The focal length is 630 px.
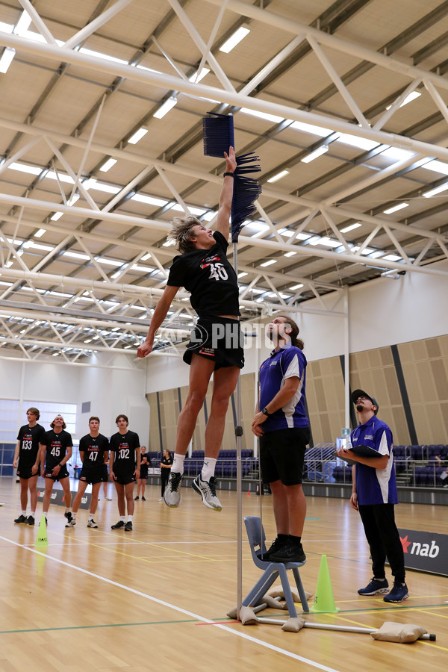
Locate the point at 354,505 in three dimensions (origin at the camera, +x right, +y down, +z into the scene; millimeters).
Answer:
(1443, 1882, 7000)

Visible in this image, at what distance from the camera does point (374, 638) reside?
185 inches

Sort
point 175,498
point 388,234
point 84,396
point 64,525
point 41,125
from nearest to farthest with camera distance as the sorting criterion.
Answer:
point 175,498 < point 64,525 < point 41,125 < point 388,234 < point 84,396

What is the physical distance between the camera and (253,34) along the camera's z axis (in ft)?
38.9

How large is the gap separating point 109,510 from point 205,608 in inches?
455

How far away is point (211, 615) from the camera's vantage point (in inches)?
208

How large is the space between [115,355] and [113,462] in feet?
104

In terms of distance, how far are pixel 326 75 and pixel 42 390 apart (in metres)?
36.2

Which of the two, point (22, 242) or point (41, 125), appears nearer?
point (41, 125)

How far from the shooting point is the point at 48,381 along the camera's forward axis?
4503 centimetres

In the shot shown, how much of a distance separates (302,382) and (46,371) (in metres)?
42.0

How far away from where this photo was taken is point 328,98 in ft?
44.4

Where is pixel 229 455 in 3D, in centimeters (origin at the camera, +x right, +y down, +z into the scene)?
(30, 632, 3334)

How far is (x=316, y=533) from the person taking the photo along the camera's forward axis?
12062mm

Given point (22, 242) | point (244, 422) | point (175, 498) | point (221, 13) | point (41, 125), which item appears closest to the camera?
point (175, 498)

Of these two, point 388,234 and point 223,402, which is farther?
point 388,234

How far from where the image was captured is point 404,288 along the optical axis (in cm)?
2450

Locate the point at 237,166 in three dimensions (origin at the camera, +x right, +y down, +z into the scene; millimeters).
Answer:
(98, -1271, 4750)

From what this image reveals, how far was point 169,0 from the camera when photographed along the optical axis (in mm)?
9906

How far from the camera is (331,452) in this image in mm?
27328

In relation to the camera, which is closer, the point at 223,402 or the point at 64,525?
the point at 223,402

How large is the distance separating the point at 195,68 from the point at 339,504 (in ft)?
48.6

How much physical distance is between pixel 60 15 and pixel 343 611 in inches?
441
